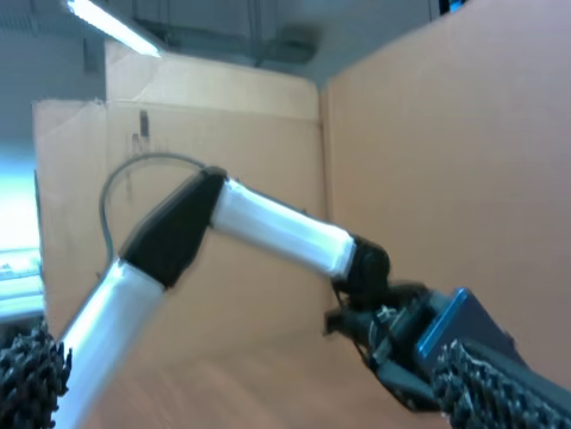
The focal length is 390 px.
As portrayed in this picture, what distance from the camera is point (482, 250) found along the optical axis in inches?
29.34

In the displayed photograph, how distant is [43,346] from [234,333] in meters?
1.06

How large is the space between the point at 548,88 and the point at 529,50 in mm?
76

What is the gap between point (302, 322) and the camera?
119.0 cm

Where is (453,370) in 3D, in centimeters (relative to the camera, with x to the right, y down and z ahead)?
(4.2, 3.9, 9.8)

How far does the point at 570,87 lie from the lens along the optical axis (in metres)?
0.61

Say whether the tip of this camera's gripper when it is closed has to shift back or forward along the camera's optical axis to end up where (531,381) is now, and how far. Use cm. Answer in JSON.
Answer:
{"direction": "back", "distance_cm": 2.2}

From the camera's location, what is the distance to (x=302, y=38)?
3.10 m

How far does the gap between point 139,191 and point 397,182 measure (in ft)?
2.08

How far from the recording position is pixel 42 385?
8.0cm

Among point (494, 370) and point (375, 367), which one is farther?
point (375, 367)

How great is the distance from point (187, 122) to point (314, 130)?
0.41m

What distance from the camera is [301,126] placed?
1208 millimetres

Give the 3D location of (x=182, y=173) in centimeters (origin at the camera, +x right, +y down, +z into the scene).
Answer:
(-27.6, -11.0, 101.9)

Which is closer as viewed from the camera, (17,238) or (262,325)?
(262,325)

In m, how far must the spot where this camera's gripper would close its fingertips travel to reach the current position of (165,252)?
0.31

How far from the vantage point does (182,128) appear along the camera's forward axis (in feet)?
3.35

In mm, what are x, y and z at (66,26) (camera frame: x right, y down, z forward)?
(-1790, -1530, 3012)

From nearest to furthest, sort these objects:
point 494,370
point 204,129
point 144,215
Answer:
1. point 494,370
2. point 144,215
3. point 204,129

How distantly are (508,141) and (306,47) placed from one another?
274.2 cm

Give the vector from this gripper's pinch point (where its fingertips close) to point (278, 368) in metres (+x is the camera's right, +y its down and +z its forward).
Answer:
(-0.012, 0.361, 0.899)

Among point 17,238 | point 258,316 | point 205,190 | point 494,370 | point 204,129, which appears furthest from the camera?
point 17,238

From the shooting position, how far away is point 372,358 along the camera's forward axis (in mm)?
427

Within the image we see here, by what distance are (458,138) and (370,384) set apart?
550 millimetres

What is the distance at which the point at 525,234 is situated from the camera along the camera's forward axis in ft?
2.22

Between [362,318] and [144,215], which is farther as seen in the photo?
[144,215]

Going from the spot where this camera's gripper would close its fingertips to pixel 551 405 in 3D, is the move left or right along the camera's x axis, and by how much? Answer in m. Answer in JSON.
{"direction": "right", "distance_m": 0.050}
